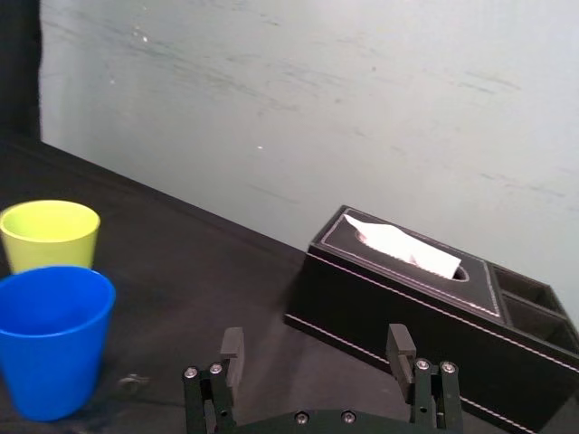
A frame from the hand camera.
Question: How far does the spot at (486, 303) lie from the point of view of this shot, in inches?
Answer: Maybe 11.9 in.

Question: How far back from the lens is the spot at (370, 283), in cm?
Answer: I'd estimate 30.9 cm.

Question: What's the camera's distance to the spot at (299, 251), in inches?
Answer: I'd estimate 19.3 in.

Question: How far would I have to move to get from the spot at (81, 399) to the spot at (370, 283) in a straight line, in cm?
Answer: Roughly 22.7 cm in a straight line.

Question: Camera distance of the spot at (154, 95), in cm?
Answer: It's 80.0 cm away.

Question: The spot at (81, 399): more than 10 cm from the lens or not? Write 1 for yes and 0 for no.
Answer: 1

